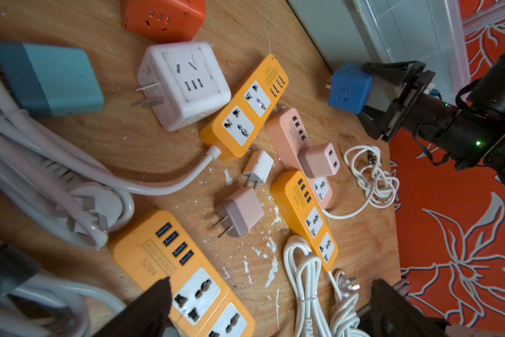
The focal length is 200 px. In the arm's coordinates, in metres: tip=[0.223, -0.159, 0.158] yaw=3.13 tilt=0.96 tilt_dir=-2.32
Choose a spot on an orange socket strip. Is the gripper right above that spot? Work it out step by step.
Orange socket strip: pixel (156, 251)
Going straight down, the gripper lands at: (179, 254)
Offset right in the image ≈ -0.018 m
Offset up in the image ≈ 0.004 m
Image right, in the arm's axes = (cos(yaw), sin(yaw)) = (cos(3.13), sin(3.13)) = (-1.000, 0.012)
Image up, in the arm's axes = (-sin(yaw), cos(yaw)) = (-0.012, -1.000)
Move = offset right × image right + offset up × image up = -0.018 × (-1.000, 0.012) + 0.004 × (-0.012, -1.000) = (0.018, -0.004) m
Goal = tip + move = (0.223, -0.159) + (0.018, -0.004) = (0.241, -0.163) m
Length of the move = √(0.018² + (-0.004)²) = 0.018 m
Lined up (within 0.02 m)? 0.018 < 0.02, so yes
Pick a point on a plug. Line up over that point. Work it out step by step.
Plug: pixel (240, 210)
Going straight down, the gripper lands at: (179, 254)
Offset right in the image ≈ 0.065 m
Offset up in the image ≈ 0.036 m
Image right, in the arm's axes = (cos(yaw), sin(yaw)) = (cos(3.13), sin(3.13)) = (-1.000, 0.012)
Image up, in the arm's axes = (-sin(yaw), cos(yaw)) = (-0.012, -1.000)
Move = offset right × image right + offset up × image up = 0.065 × (-1.000, 0.012) + 0.036 × (-0.012, -1.000) = (-0.065, -0.035) m
Goal = tip + move = (0.223, -0.159) + (-0.065, -0.035) = (0.158, -0.194) m
Length of the move = √((-0.065)² + (-0.035)²) = 0.074 m
Lined up before the move (within 0.02 m)? 0.074 ≥ 0.02, so no
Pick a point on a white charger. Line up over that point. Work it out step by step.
White charger: pixel (182, 81)
Going straight down, the gripper lands at: (179, 254)
Offset right in the image ≈ -0.018 m
Offset up in the image ≈ 0.134 m
Image right, in the arm's axes = (cos(yaw), sin(yaw)) = (cos(3.13), sin(3.13)) = (-1.000, 0.012)
Image up, in the arm's axes = (-sin(yaw), cos(yaw)) = (-0.012, -1.000)
Move = offset right × image right + offset up × image up = -0.018 × (-1.000, 0.012) + 0.134 × (-0.012, -1.000) = (0.016, -0.134) m
Goal = tip + move = (0.223, -0.159) + (0.016, -0.134) = (0.239, -0.293) m
Length of the move = √(0.016² + (-0.134)²) = 0.135 m
Lined up before the move (within 0.02 m)? 0.135 ≥ 0.02, so no
